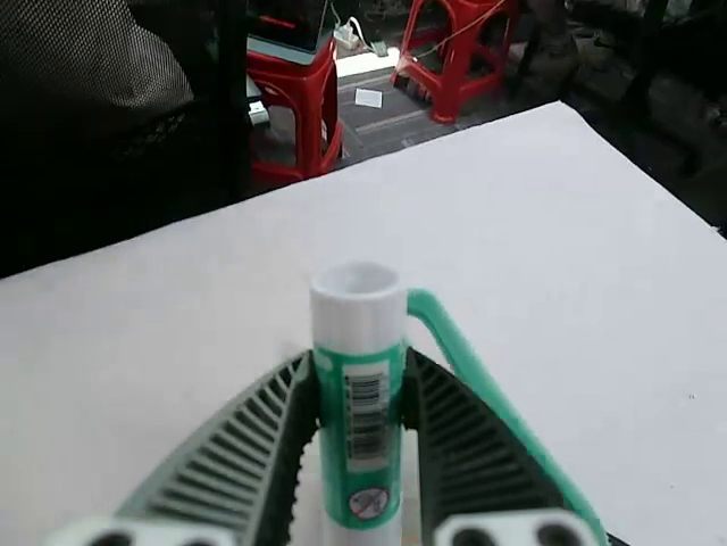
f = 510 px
Q: Pick the farther one: the glue stick @ (358, 394) or the spot at pixel (464, 491).
A: glue stick @ (358, 394)
Q: Pick the farther one: the spot at pixel (165, 412) or the spot at pixel (392, 101).
A: spot at pixel (392, 101)
Q: Pick the farther one: the spot at pixel (640, 398) or the spot at pixel (410, 26).
A: spot at pixel (410, 26)
Q: Could you work out the distance between the spot at pixel (392, 101) and the glue stick @ (358, 394) in feet? A rough figure will do.
A: 7
